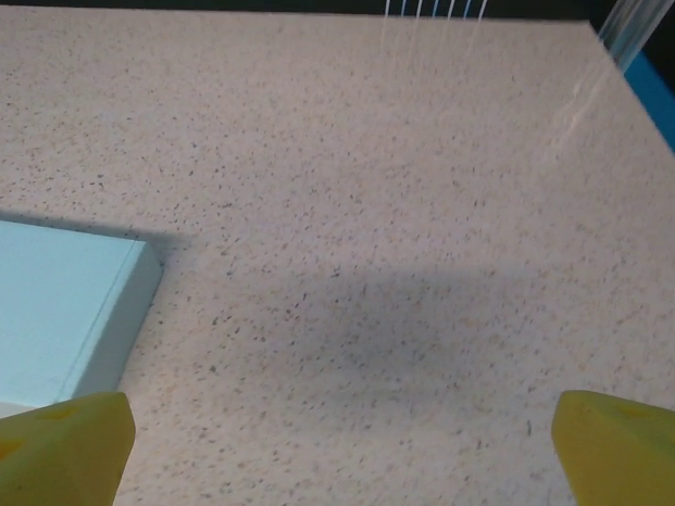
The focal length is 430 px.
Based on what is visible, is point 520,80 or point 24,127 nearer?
point 24,127

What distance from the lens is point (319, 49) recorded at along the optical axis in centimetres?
44.9

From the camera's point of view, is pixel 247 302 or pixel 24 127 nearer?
pixel 247 302

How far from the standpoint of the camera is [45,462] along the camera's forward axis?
68 mm

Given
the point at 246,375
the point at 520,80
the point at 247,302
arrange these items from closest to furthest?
the point at 246,375
the point at 247,302
the point at 520,80

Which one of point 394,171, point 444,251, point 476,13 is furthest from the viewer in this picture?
point 476,13

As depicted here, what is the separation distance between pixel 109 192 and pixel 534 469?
34.7cm

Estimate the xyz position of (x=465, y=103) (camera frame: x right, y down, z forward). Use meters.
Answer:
(0.124, -0.144, 0.411)

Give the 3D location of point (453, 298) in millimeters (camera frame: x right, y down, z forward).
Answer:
(80, 31, 294)

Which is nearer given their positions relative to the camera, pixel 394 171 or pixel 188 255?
pixel 188 255

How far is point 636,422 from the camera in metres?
0.073

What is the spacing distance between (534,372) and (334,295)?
13.7cm

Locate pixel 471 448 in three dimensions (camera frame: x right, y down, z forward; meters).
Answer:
(0.076, 0.112, 0.241)

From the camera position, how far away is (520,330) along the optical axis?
0.283 m

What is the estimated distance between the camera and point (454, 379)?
0.263m

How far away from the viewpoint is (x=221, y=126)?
37.7 centimetres

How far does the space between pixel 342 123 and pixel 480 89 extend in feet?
0.495

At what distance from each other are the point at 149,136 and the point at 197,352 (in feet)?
0.678

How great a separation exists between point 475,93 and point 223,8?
0.972 feet

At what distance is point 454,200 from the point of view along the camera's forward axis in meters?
0.343

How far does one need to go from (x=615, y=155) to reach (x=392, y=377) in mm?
297

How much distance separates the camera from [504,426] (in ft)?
0.818

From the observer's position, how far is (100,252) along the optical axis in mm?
252
